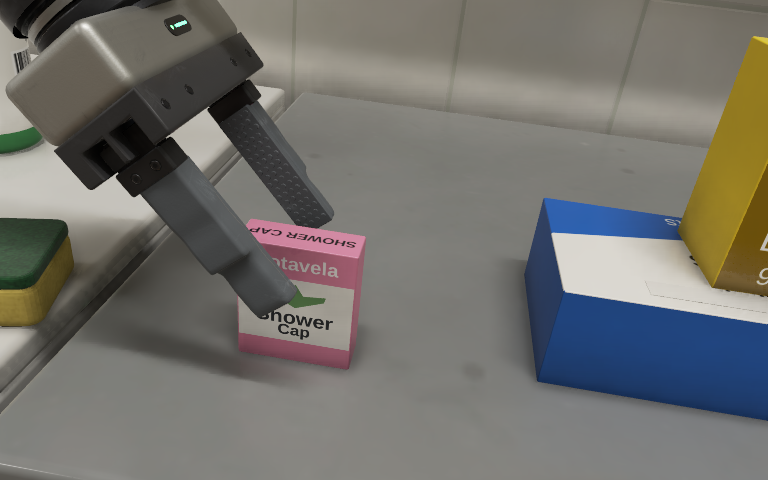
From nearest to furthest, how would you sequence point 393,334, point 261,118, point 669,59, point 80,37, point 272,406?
point 80,37, point 272,406, point 261,118, point 393,334, point 669,59

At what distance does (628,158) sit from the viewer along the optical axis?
652mm

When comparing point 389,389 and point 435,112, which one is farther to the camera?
point 435,112

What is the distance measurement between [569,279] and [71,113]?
0.23m

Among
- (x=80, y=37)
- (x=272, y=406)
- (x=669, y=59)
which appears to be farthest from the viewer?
(x=669, y=59)

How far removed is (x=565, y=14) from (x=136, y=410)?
24.46 inches

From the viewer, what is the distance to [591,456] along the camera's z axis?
0.29 meters

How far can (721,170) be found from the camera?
0.32 meters

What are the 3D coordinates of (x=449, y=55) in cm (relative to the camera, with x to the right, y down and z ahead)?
(7.9, -22.2, 73.4)

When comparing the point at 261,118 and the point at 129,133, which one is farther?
the point at 261,118

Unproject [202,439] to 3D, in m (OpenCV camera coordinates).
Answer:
(-0.081, 0.089, 0.273)

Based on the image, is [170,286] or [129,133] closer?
[129,133]

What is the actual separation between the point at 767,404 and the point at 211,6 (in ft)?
1.13

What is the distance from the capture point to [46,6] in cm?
23.2

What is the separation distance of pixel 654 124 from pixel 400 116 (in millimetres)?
312

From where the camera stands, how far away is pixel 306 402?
29.8 cm

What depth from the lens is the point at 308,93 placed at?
74.0 cm

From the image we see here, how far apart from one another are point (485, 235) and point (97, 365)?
11.12 inches

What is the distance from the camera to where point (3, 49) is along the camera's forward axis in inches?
18.60

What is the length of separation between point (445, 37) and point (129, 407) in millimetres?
577

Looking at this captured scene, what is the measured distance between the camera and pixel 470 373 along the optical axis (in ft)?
1.08

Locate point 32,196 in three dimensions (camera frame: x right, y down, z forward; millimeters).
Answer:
(-260, -32, 450)

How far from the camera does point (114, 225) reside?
426 millimetres
